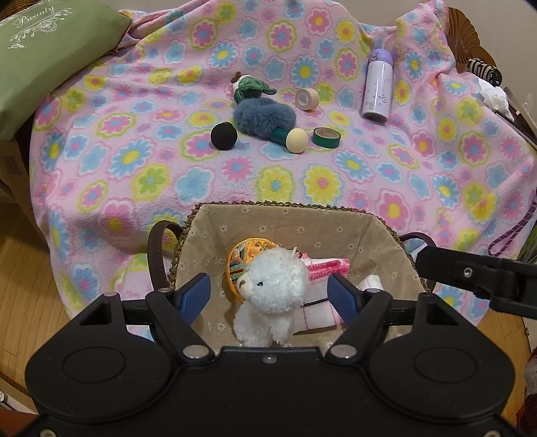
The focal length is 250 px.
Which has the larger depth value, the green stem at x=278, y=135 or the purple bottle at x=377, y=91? The purple bottle.
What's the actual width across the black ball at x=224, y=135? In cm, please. 3.8 centimeters.
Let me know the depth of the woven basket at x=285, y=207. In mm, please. 291 millimeters.
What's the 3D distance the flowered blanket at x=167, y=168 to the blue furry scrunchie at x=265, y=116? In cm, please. 16.5 centimeters.
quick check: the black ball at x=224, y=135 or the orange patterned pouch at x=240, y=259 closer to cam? The orange patterned pouch.
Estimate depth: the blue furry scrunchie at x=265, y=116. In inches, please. 14.2 inches.
